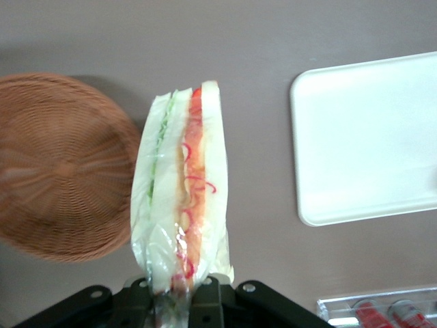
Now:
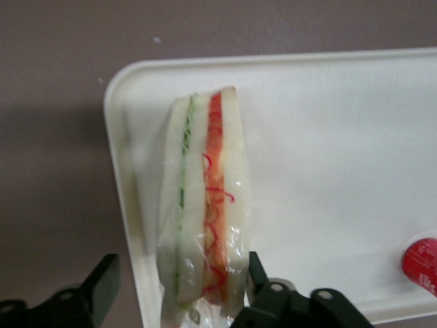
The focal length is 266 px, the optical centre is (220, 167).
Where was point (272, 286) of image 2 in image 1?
on the gripper
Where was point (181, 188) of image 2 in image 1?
moved
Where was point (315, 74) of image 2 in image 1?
[392, 69]
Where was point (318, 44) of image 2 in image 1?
[393, 53]
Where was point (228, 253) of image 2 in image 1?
moved
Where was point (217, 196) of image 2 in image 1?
moved
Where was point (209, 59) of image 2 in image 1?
[337, 66]
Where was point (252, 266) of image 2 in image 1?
on the gripper
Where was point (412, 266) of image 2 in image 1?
out of view
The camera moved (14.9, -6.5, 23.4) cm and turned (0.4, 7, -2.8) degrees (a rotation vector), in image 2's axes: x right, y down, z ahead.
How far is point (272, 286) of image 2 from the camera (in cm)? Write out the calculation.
Match in image 1: it moves with the camera, so can't triangulate
Depth by eye: about 11.0 cm
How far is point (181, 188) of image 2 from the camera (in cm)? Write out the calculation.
Match in image 1: it moved, so can't triangulate
Depth by eye: about 13.7 cm
